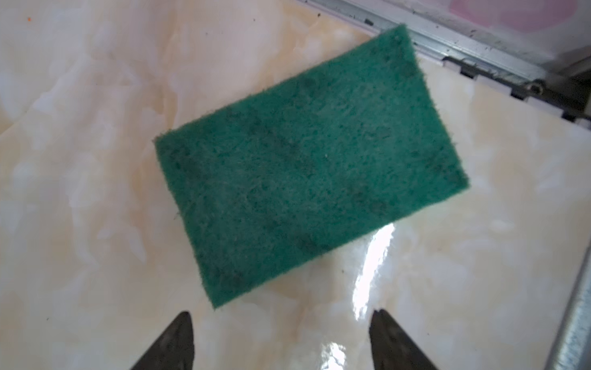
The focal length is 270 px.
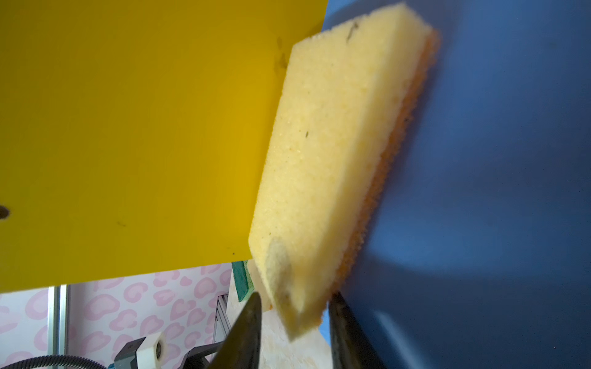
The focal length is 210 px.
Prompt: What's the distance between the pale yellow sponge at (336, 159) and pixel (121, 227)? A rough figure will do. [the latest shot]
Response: ~11 centimetres

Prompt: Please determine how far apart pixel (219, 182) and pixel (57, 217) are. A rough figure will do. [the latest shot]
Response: ~7 centimetres

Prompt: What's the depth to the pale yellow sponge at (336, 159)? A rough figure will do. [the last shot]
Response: ~8 centimetres

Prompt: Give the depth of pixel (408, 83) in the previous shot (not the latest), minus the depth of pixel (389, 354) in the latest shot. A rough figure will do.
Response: 3 centimetres

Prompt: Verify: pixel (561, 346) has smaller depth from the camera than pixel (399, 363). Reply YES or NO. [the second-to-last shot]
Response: NO

